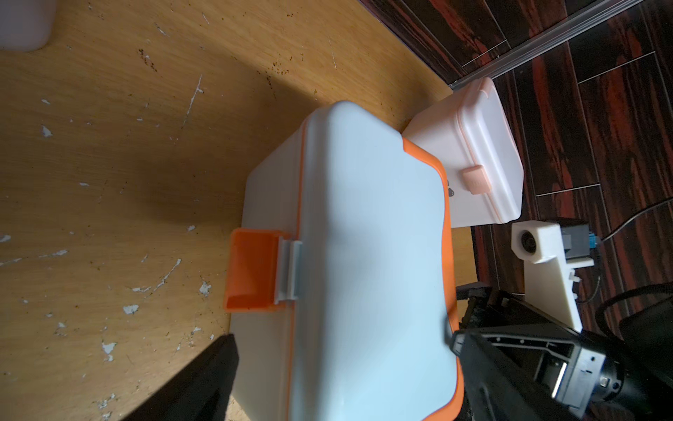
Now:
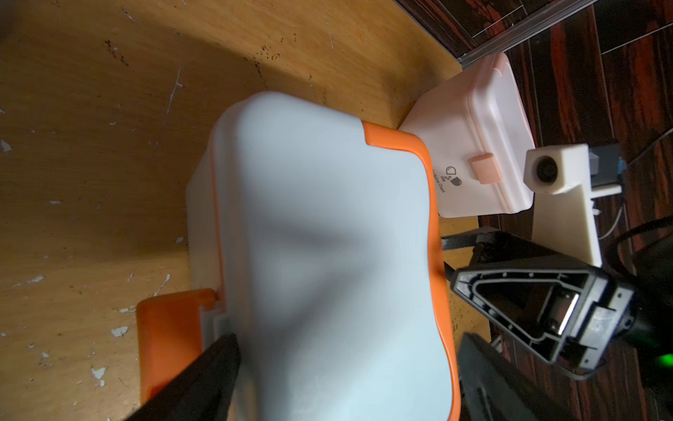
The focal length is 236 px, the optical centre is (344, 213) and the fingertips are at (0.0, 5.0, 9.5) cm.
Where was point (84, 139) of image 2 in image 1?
[114, 131]
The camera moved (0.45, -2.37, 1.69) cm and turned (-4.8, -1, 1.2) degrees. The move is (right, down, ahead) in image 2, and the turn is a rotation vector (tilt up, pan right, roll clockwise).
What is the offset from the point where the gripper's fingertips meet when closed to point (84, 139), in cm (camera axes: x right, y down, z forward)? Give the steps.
Same point in image 1: (114, 131)
Lens distortion: small
Without the rotation = (114, 131) rotated by (4.8, 1, -1.2) degrees = (113, 115)
Shift in x = 113 - 84 = 29 px
Pixels from centre = 113 - 344 = -231 px
Depth = (focal length · move right - pixels from centre · move ahead) / shift = (236 · 0.45 - (-231) · 1.69) / 29 = (106.2 - (-390.39)) / 29 = 496.59 / 29 = 17.1 cm
Right of the camera ≈ -18.9 cm
Down from the camera ≈ -5.0 cm
Offset = (right, down, depth) - fingertips = (-18.9, -5.0, 17.1) - (0.0, 5.0, 9.5) = (-18.9, -10.0, 7.6) cm
Between the fingers? no
